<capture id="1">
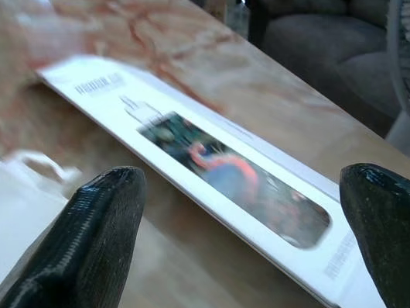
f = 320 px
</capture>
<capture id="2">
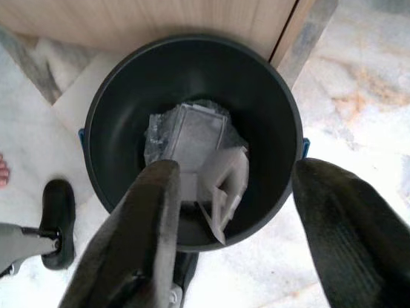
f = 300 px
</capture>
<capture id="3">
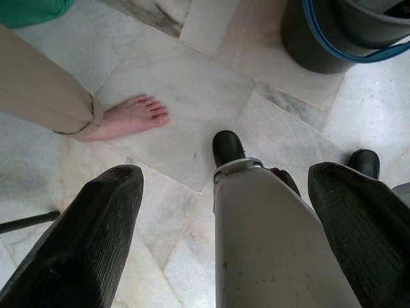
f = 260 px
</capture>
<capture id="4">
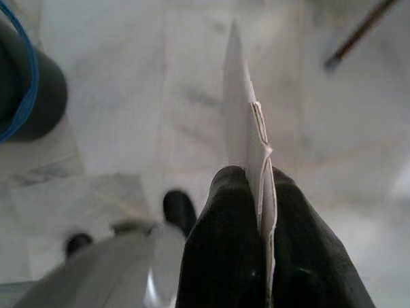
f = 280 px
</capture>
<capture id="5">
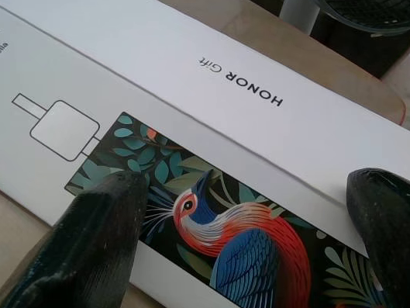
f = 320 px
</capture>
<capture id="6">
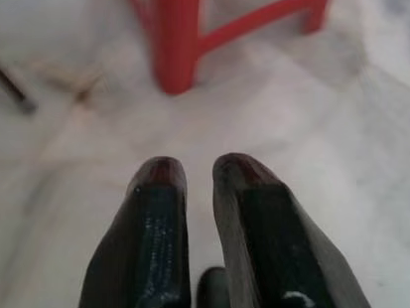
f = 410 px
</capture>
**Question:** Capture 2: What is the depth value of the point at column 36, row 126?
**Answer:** Around 69 cm

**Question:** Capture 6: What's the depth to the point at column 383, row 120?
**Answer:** Around 73 cm

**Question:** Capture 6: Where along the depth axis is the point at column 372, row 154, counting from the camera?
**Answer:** Around 72 cm

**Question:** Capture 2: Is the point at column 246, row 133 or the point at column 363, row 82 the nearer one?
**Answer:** The point at column 246, row 133

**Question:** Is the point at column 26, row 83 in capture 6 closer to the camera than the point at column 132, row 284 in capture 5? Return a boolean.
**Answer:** False

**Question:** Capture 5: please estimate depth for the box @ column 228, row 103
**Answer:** Around 12 cm

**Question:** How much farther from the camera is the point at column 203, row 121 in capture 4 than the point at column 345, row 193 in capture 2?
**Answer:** 55 cm

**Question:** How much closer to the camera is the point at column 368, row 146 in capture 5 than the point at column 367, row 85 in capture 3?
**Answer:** 52 cm

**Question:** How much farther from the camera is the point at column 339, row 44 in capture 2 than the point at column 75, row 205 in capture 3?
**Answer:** 63 cm

